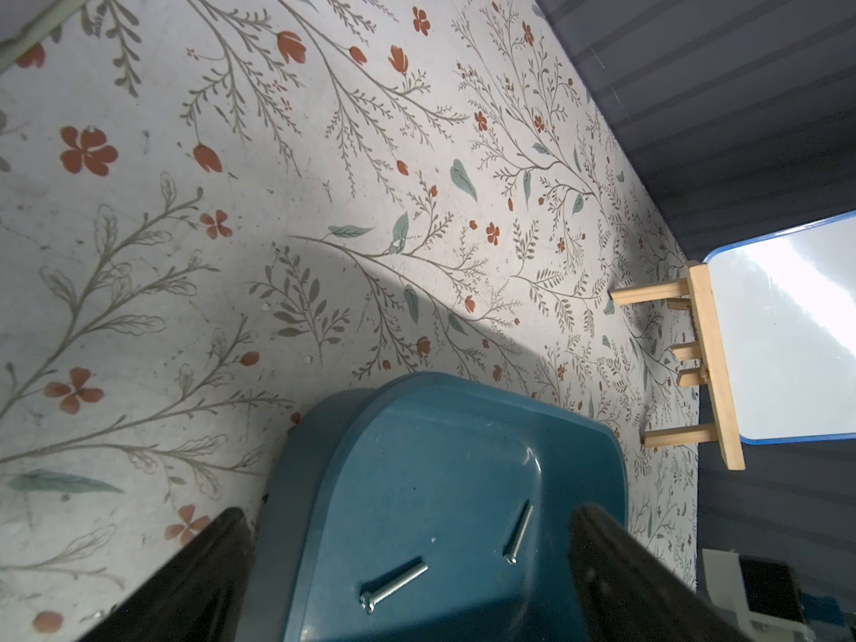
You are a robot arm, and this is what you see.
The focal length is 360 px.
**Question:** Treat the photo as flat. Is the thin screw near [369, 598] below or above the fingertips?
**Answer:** In the photo, the thin screw near [369, 598] is below the fingertips.

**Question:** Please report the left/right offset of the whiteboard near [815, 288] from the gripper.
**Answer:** Compared with the fingertips, the whiteboard sits off to the side by 37.3 centimetres right.

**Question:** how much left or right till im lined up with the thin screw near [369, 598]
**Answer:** With respect to the gripper tips, the lateral displacement of the thin screw near [369, 598] is 1.8 centimetres left.

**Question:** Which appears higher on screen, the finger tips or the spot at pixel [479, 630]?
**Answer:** In the picture, the finger tips appear higher than the spot at pixel [479, 630].

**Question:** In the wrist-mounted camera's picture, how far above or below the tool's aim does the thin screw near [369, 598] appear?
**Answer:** For the arm to point straight at the thin screw near [369, 598], its up/down shift in the gripper's own frame is 10.7 centimetres down.

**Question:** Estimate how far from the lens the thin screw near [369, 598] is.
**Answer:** The camera is separated from the thin screw near [369, 598] by 17.7 centimetres.

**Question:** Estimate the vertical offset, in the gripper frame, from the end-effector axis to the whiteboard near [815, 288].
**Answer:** The up/down move of the end effector in its own frame that lines it up with the whiteboard near [815, 288] is 3.4 centimetres down.

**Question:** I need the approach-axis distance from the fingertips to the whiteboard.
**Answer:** Depth-wise, along the approach, the whiteboard lies in front of the fingers by 24.1 centimetres.

